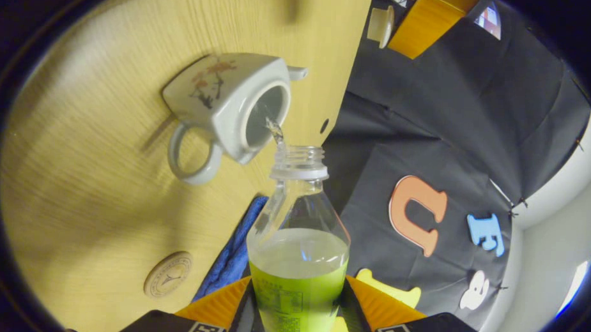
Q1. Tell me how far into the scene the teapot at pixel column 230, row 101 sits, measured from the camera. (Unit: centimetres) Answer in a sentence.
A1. Looking through the camera, the teapot at pixel column 230, row 101 is about 7.9 centimetres away.

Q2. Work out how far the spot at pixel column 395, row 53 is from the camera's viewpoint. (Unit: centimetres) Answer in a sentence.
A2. The spot at pixel column 395, row 53 appears at a camera distance of 66.9 centimetres.

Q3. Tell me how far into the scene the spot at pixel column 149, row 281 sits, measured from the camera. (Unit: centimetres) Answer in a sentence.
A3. The depth of the spot at pixel column 149, row 281 is 14.4 centimetres.

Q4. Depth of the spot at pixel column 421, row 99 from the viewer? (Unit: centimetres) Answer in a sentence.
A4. Looking through the camera, the spot at pixel column 421, row 99 is about 78.1 centimetres away.

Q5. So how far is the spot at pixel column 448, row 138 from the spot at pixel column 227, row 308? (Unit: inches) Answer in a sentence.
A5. From the spot at pixel column 448, row 138 to the spot at pixel column 227, row 308 it is 48.3 inches.

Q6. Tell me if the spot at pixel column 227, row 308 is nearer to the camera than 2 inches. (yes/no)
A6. No

